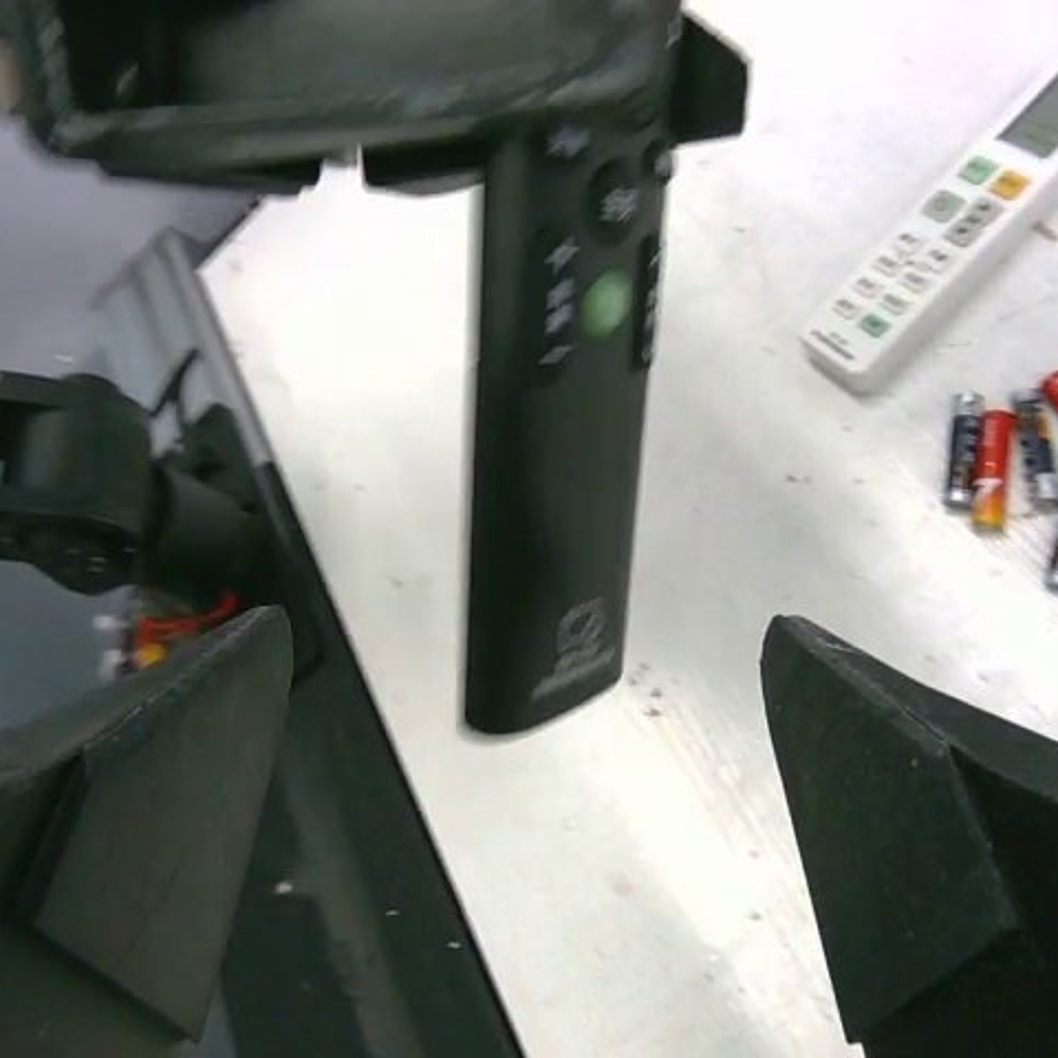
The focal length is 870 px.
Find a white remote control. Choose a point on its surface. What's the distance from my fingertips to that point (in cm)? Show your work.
Where the fingertips would meet: at (522, 635), depth ≈ 14.9 cm
White remote control: at (1056, 133), depth ≈ 31.7 cm
Ahead = object depth - fingertip depth = 31.7 - 14.9 = 16.8 cm
Right of the fingertips ≈ 19.4 cm
Down from the fingertips ≈ -16.4 cm
Distance = √(ahead² + right² + down²) = √(16.8² + 19.4² + (-16.4)²) = 30.5 cm
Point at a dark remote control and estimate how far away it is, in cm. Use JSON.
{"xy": [571, 214], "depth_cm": 12.3}
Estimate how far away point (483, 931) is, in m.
0.351
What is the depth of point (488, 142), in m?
0.118
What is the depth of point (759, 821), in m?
0.313
